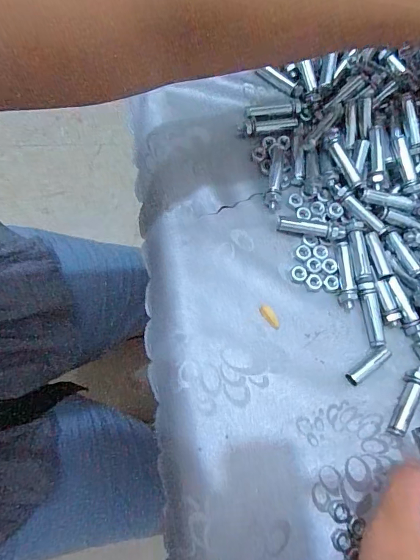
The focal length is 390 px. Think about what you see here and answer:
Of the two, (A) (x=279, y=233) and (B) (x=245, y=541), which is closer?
(B) (x=245, y=541)

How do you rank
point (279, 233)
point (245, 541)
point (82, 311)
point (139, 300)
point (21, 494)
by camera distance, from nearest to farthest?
1. point (245, 541)
2. point (279, 233)
3. point (21, 494)
4. point (82, 311)
5. point (139, 300)

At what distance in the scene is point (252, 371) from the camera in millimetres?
297

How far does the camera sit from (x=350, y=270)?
319 millimetres

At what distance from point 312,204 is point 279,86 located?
0.12m

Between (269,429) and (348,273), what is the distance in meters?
0.14

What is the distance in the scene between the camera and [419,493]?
8.97 inches

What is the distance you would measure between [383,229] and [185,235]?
164 mm

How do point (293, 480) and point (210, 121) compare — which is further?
point (210, 121)

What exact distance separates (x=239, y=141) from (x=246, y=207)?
64 mm

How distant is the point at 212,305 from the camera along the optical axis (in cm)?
31.1

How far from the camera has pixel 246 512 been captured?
0.27 meters

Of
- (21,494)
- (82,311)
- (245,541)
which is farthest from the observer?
(82,311)

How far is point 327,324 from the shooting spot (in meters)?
0.31

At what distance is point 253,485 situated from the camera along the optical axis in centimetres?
27.7

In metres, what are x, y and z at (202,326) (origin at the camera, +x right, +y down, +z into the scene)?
(-0.006, 0.037, 0.308)

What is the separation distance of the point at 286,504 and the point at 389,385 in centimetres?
11.8

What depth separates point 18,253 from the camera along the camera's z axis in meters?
0.46

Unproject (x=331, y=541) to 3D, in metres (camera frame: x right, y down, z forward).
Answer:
(0.084, 0.181, 0.269)

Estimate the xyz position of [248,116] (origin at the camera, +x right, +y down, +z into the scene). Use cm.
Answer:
(3.5, -14.7, 34.7)

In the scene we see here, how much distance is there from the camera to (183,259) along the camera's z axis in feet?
1.06

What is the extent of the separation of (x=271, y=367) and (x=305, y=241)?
0.11 m

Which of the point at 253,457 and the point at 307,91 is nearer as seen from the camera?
the point at 253,457
